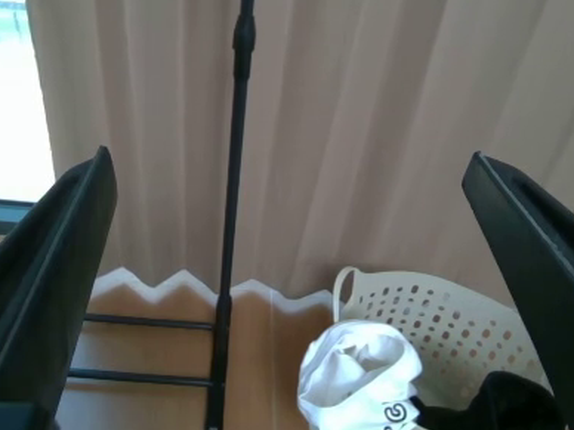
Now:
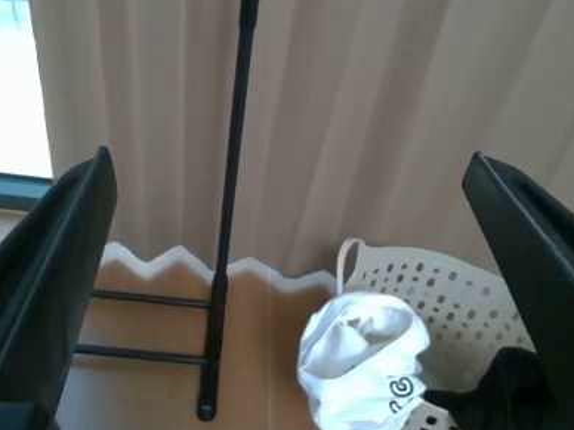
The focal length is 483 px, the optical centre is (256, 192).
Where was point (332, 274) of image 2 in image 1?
[331, 295]
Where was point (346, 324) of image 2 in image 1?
[343, 352]
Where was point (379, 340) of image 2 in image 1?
[374, 367]
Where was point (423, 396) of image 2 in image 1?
[416, 421]
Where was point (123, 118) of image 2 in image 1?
[127, 153]
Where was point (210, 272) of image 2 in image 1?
[214, 295]
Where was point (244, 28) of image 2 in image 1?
[238, 80]
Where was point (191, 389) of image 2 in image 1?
[198, 411]
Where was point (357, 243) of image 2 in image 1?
[353, 271]
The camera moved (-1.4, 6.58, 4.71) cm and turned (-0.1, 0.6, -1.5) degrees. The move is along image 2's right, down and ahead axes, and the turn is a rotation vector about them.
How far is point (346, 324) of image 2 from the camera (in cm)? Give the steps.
Match in image 1: (343, 352)
Lens distortion: small
With the camera's turn undone = (343, 352) rotated by (0.1, -0.6, 1.5) degrees = (334, 353)
Parallax in y = 353 − 324 = 29 px
Pixels from centre = 353 − 192 = 161 px
Depth = (focal length × move down − pixels from centre × move ahead) / parallax = (483 × 6.58 − 161 × 4.71) / 29 = (3178.14 − 758.31) / 29 = 2419.83 / 29 = 83.4 cm
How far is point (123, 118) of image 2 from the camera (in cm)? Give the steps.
Match in image 1: (127, 153)
Lens distortion: small
With the camera's turn undone = (127, 153) rotated by (0.1, -0.6, 1.5) degrees = (123, 149)
Parallax in y = 149 − 118 = 31 px
Pixels from centre = 149 − 192 = -43 px
Depth = (focal length × move down − pixels from centre × move ahead) / parallax = (483 × 6.58 − (-43) × 4.71) / 31 = (3178.14 − (-202.53)) / 31 = 3380.67 / 31 = 109.1 cm
